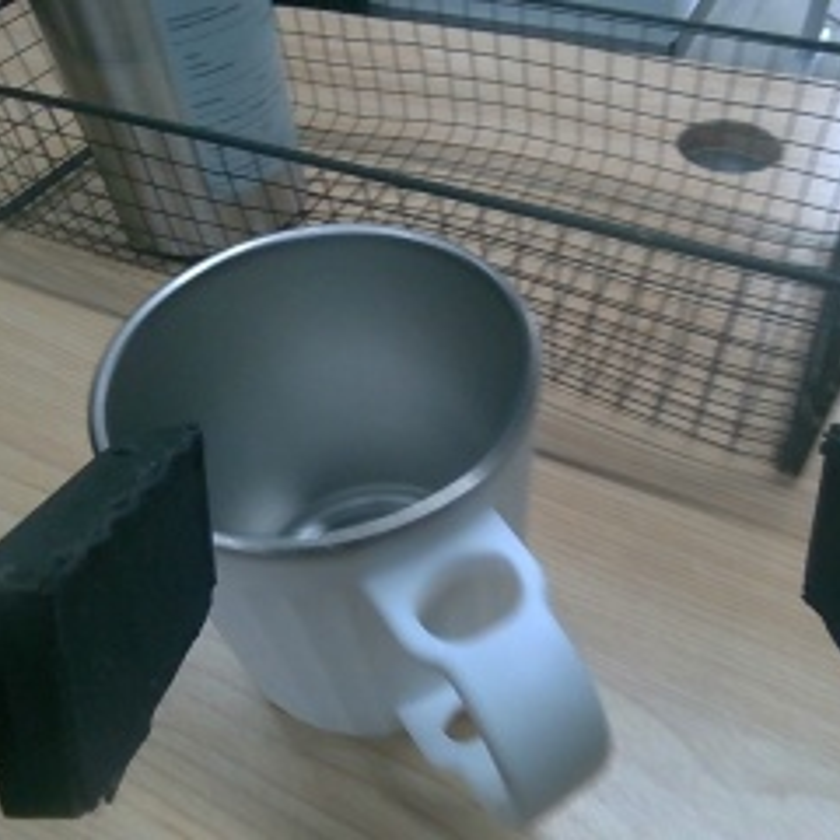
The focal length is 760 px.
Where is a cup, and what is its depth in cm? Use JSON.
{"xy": [337, 344], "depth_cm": 19.5}
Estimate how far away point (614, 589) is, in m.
0.22
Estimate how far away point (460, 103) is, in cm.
41.3
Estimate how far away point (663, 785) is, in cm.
18.7
